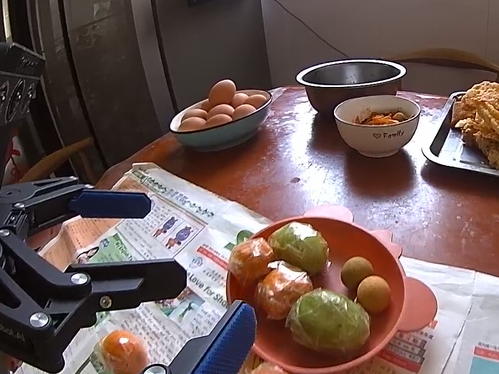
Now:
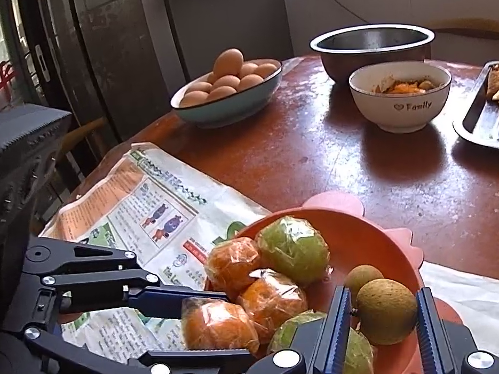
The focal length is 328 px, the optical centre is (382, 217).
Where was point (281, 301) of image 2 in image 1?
[295, 284]
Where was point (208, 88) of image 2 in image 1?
[205, 115]
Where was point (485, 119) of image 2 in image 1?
[450, 144]
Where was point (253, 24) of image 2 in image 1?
[235, 52]
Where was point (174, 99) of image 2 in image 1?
[173, 123]
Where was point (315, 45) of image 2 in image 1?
[300, 78]
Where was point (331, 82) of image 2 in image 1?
[314, 112]
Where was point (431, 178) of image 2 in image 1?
[404, 194]
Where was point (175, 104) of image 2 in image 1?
[175, 128]
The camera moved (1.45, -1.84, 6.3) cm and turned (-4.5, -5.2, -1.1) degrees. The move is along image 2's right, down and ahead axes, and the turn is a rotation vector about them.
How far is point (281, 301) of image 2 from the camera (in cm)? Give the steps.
In image 1: (295, 284)
Lens distortion: too large to triangulate
Estimated depth ≈ 17.5 cm
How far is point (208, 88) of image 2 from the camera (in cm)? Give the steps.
In image 1: (205, 115)
Lens distortion: too large to triangulate
Estimated depth ≈ 43.9 cm
